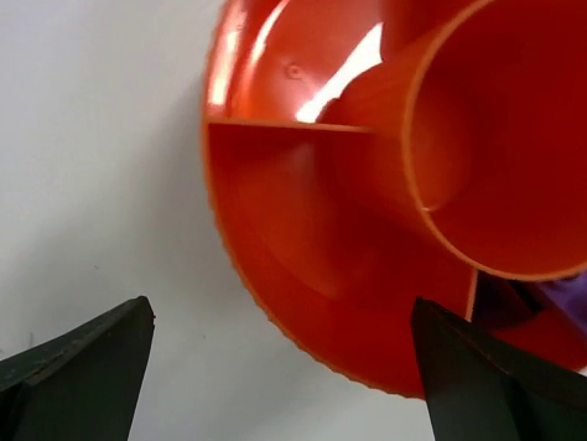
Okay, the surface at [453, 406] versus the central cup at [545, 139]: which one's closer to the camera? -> the surface at [453, 406]
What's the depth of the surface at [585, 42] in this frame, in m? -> 0.119 m
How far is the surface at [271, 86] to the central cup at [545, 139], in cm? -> 9.4 cm
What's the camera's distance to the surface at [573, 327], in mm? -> 143 mm
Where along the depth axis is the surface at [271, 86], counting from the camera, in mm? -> 180 mm
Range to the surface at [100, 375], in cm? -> 11.2 cm
